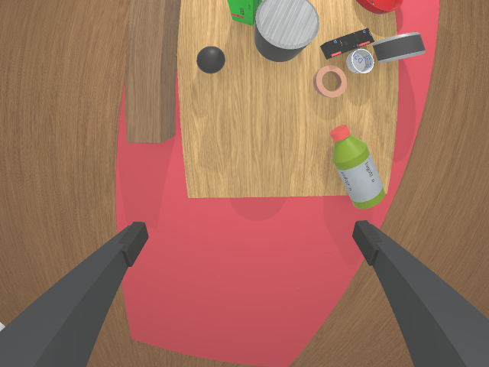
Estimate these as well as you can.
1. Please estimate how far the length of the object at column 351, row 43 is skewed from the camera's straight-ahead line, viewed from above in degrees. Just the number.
58
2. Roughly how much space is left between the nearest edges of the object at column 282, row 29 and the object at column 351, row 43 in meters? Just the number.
0.03
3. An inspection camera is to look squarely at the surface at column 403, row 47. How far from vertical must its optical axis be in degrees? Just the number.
29
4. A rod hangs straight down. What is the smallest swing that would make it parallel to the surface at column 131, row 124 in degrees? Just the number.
90
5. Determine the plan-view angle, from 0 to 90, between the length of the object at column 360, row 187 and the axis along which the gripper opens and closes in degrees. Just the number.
58
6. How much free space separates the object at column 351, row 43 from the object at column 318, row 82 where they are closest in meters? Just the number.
0.01
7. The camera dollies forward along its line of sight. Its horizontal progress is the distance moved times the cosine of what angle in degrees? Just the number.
70
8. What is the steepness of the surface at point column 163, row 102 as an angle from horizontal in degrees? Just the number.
89
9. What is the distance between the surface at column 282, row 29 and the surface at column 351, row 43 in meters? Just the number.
0.14
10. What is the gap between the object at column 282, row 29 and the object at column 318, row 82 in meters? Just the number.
0.04
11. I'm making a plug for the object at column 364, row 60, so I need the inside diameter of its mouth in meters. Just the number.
0.04
